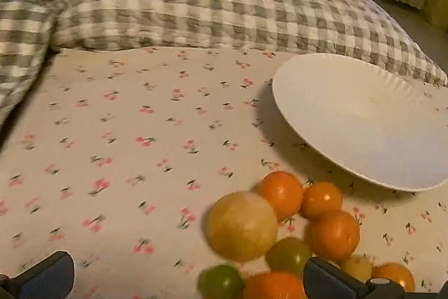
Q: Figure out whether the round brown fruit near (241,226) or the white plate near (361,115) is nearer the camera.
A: the round brown fruit
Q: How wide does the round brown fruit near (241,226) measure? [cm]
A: 5.0 centimeters
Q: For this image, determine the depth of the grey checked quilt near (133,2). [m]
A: 0.399 meters
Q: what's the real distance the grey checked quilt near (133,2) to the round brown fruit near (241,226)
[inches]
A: 12.2 inches
